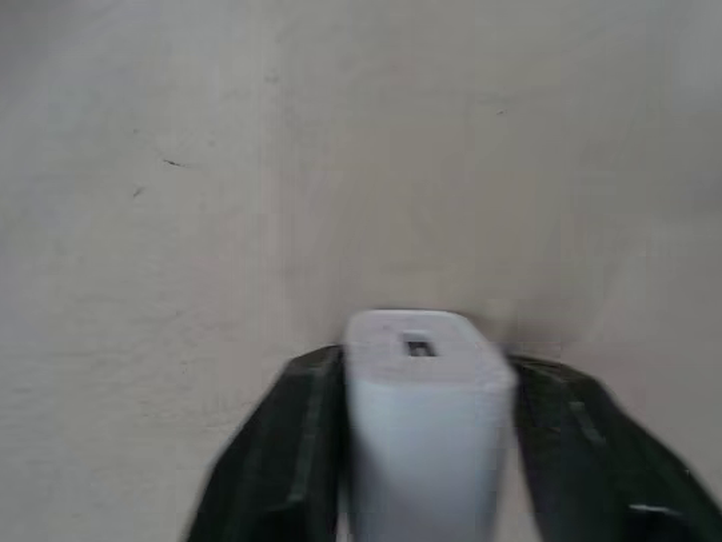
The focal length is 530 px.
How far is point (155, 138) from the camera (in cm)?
9.1
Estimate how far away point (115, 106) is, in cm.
9.0
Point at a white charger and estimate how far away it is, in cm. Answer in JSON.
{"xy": [433, 386], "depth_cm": 7.4}
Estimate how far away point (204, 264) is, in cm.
9.8
